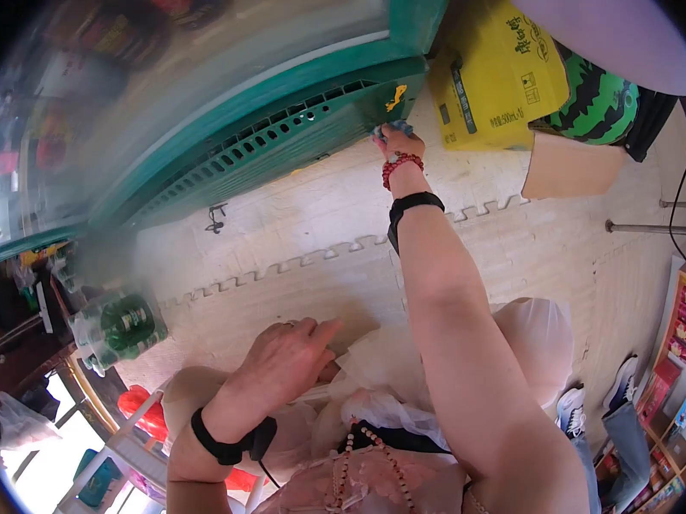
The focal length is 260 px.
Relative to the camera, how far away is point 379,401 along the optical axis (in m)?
0.285

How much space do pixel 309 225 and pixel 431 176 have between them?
0.276 m

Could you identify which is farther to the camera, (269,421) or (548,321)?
(269,421)

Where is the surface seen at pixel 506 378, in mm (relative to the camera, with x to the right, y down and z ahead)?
(126, 93, 159)

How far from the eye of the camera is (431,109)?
472 mm

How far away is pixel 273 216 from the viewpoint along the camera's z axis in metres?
0.553

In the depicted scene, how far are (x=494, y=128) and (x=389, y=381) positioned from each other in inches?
14.68

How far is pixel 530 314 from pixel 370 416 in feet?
0.739

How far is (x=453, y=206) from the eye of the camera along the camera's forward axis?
511mm

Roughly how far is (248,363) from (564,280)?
0.713 meters

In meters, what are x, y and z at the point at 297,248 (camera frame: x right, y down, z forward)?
(-0.098, -0.019, 0.562)

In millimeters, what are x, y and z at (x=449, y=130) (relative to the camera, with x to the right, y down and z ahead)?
(203, -248, 438)

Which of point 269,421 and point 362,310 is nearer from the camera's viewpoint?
point 269,421

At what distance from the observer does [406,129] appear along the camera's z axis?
39.6 centimetres

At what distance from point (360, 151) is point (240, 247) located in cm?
34.0

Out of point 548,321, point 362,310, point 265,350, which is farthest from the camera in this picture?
point 362,310

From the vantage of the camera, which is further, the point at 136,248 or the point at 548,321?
the point at 136,248

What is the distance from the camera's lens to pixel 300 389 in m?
0.251

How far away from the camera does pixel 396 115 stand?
40.6cm

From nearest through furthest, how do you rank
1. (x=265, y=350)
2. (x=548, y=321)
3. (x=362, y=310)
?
(x=548, y=321) → (x=265, y=350) → (x=362, y=310)

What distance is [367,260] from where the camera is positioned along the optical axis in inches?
21.83

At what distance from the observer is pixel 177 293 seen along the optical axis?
614mm

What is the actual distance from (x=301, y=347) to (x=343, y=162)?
39.4cm
